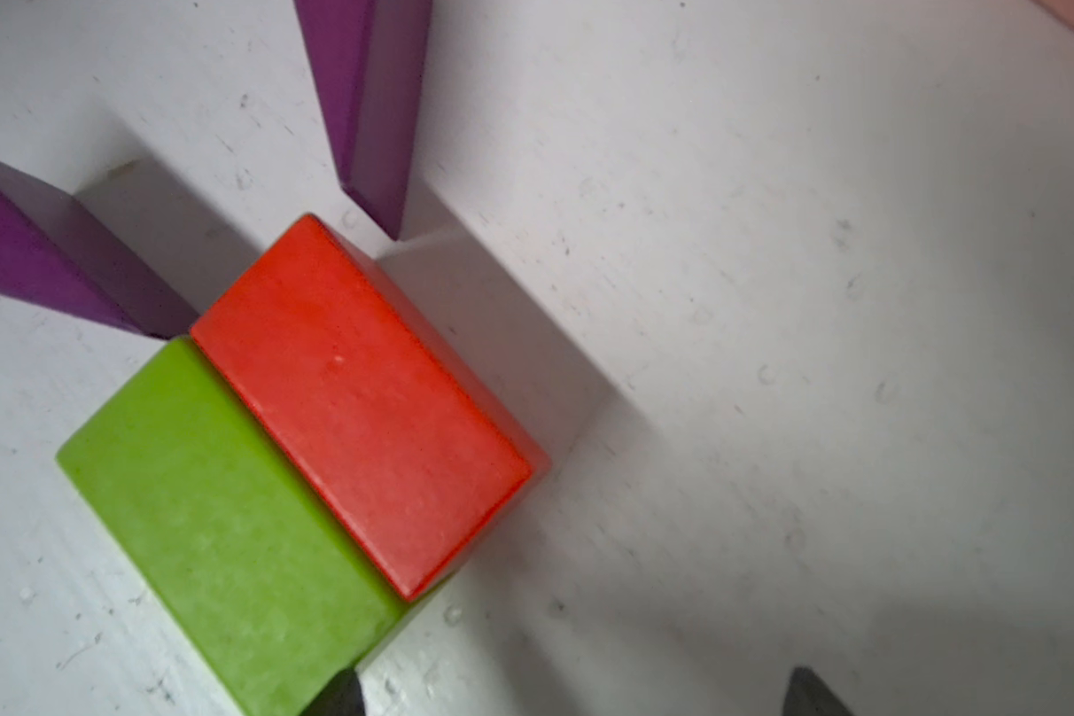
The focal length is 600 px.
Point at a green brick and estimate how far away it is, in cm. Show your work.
Pixel: (257, 571)
Endpoints: (157, 592), (300, 478)
Size in the image = sqrt((300 - 157)**2 + (592 - 478)**2) = 183 px
Physical size ~ 2.9 cm
Distance = focal length * physical size / size in the image = 600 * 2.9 / 183 = 9.5 cm
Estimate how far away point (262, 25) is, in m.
0.144
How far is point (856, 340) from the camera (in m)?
0.127
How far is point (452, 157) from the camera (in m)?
0.136
